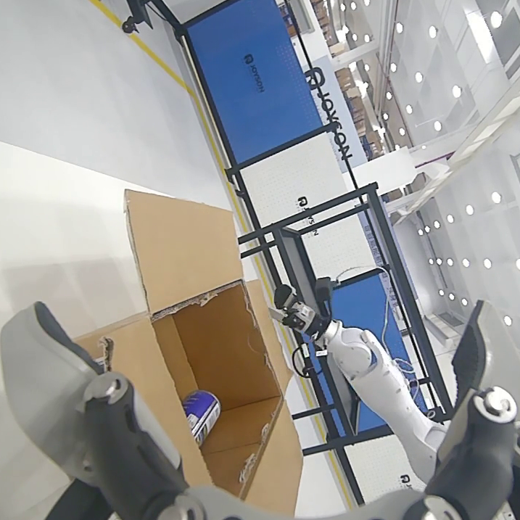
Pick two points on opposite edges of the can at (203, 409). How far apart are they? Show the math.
Actual size ≈ 7.0 cm
Opposite edges: (197, 390), (210, 431)
Size in pixels = √((210 - 197)² + (431 - 390)²) = 43 px
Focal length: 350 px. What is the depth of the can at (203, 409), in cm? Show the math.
Distance = focal length × actual size / size in pixels = 350 × 7.0 / 43 = 57.0 cm
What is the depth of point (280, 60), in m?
3.180
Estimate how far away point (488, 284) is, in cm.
620.9
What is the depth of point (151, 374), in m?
0.305
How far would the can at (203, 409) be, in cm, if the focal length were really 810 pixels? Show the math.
Distance = focal length × actual size / size in pixels = 810 × 7.0 / 43 = 131.9 cm
